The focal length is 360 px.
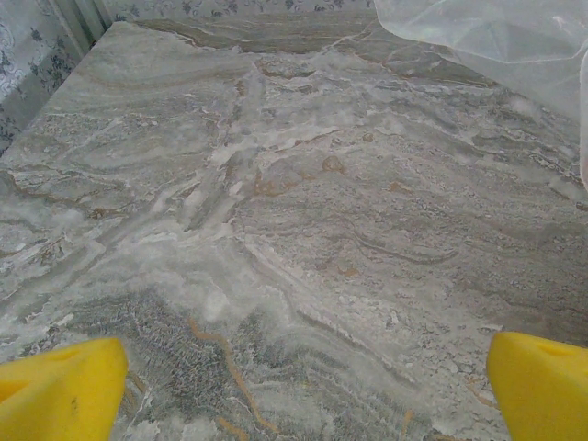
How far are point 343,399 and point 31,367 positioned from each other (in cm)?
10.7

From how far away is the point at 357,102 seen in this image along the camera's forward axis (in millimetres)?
261

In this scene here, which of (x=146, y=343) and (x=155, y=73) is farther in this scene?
(x=155, y=73)

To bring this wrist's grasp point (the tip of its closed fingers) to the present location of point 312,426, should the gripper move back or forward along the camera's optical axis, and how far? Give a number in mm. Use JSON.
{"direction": "forward", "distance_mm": 44}

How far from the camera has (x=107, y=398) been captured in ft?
0.28

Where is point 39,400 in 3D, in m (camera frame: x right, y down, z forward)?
(-0.048, 0.033, 0.065)

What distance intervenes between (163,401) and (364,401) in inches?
3.20

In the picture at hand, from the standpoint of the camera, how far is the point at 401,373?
14.6cm

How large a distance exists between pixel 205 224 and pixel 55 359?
0.13 metres

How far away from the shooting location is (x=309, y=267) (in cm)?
18.0

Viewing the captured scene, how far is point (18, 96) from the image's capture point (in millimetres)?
336

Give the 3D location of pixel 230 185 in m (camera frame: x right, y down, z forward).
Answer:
(-0.042, -0.022, 0.219)

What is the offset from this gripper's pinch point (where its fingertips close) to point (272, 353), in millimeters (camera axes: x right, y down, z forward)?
(-13, 22, 63)

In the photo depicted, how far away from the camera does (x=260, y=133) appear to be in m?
0.25

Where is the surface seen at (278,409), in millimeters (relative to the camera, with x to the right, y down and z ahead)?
(-8, 74, 142)

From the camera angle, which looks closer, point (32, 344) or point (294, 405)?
point (294, 405)

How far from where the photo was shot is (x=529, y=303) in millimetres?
160

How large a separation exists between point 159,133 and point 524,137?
0.801ft

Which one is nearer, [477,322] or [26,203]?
[477,322]

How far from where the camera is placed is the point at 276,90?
278 millimetres

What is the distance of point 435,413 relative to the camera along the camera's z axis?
136 mm

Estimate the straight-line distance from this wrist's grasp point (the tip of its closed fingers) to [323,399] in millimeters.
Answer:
62

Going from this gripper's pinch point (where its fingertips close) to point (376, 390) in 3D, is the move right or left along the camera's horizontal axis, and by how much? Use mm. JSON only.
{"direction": "right", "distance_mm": 30}

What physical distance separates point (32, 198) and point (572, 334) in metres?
0.30

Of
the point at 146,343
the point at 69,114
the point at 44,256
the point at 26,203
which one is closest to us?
the point at 146,343

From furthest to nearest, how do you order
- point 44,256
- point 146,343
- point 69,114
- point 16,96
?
point 16,96 → point 69,114 → point 44,256 → point 146,343

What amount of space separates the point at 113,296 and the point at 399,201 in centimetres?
15.8
